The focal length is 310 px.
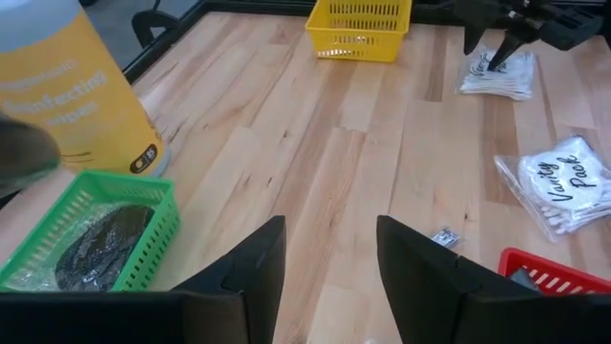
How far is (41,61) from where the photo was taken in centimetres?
23.9

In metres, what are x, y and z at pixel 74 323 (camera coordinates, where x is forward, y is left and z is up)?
(0.034, 0.026, -0.017)

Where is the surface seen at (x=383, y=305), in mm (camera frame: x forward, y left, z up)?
(269, -66, -114)

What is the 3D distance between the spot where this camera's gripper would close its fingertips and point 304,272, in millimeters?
198

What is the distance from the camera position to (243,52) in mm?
549

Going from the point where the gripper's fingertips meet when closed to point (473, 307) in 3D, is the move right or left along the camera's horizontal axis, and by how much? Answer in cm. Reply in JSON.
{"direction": "right", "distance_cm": 2.0}

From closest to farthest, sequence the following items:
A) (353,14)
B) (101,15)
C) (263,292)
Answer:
(263,292)
(353,14)
(101,15)

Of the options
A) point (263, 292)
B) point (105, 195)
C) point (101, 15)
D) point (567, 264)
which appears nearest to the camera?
point (263, 292)

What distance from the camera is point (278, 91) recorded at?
47.1cm

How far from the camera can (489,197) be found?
0.325m

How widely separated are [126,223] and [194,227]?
0.214 ft

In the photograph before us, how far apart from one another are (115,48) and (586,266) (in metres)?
2.878

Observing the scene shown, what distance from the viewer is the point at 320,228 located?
12.60 inches

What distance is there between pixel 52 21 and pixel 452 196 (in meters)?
0.390

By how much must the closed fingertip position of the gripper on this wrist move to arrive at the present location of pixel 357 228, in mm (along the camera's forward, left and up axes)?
(207, -41, -36)

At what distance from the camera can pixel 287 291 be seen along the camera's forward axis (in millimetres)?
283

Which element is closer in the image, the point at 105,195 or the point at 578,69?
the point at 105,195

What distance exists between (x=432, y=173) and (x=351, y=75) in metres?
0.212

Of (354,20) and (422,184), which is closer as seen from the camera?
(422,184)

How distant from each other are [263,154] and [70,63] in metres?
0.209

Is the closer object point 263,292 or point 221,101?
point 263,292

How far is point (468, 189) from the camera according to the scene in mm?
333

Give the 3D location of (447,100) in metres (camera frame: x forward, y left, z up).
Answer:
(0.425, -0.193, 0.102)

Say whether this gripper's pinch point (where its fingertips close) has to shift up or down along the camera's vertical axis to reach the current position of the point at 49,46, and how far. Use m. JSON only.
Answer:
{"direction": "up", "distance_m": 0.119}

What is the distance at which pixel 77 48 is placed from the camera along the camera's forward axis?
257 mm

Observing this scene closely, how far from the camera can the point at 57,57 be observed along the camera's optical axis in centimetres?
24.6

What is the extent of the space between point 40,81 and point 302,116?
0.277 meters
